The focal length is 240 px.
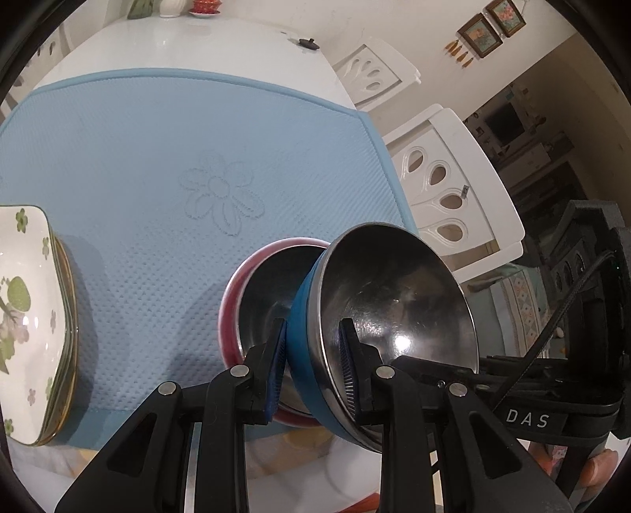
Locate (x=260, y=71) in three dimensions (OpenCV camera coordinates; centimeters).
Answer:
(-10.8, -39.2, 37.0)

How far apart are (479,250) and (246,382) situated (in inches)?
18.36

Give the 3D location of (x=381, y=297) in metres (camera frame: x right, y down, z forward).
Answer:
(0.047, 0.023, 0.161)

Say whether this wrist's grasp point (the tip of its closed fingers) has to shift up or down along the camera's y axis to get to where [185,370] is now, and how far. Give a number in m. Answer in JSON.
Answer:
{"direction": "down", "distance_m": 0.049}

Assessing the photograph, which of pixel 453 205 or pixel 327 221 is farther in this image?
pixel 453 205

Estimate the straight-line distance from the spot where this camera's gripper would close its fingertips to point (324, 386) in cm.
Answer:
5.4

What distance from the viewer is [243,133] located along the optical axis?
273 mm

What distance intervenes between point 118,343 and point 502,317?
197.7cm

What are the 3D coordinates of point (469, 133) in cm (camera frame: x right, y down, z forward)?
(31.4, -26.1, 35.6)

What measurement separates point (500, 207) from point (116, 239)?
548 millimetres

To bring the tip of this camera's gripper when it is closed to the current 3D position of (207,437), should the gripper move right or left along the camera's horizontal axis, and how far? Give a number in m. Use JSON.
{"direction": "left", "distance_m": 0.027}

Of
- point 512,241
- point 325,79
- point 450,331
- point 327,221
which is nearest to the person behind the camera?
point 450,331

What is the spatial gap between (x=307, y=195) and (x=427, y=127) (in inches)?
14.27

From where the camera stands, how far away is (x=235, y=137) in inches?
10.40

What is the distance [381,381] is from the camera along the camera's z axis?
0.07 meters

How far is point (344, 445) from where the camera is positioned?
19.6cm

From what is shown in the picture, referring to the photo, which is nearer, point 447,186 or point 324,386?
point 324,386

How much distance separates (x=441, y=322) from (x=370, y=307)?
0.05 m

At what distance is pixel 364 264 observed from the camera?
147 mm

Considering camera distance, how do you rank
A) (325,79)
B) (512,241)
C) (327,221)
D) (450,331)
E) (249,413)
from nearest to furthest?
(249,413)
(450,331)
(327,221)
(512,241)
(325,79)

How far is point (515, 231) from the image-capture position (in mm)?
315

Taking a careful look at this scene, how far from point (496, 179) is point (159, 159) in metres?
0.52

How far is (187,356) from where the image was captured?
0.16 metres

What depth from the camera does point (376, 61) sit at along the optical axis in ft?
1.82

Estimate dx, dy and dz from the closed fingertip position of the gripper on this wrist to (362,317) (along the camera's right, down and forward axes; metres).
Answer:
(0.033, 0.001, 0.026)

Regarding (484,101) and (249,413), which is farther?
(484,101)

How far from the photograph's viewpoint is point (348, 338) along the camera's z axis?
0.10 metres
